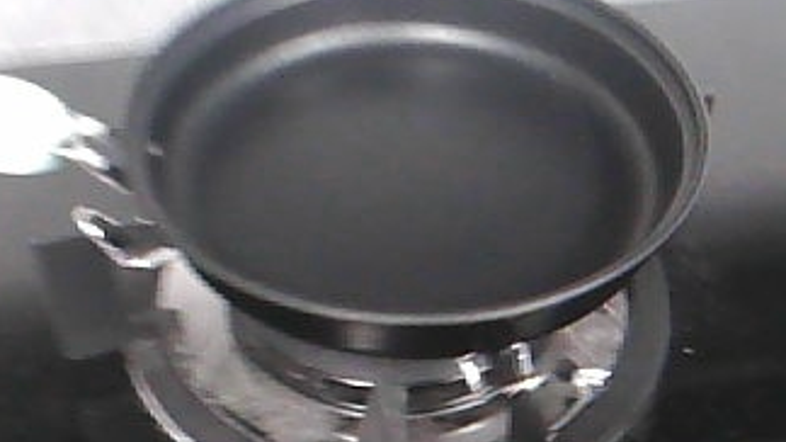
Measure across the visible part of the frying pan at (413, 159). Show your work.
True size ≈ 17.0 cm
Edge pixels: (73, 159), (702, 159)
Size in the image = 702 − 73 = 629 px
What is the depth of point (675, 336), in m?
0.39
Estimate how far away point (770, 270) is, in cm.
41.4
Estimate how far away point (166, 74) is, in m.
0.36
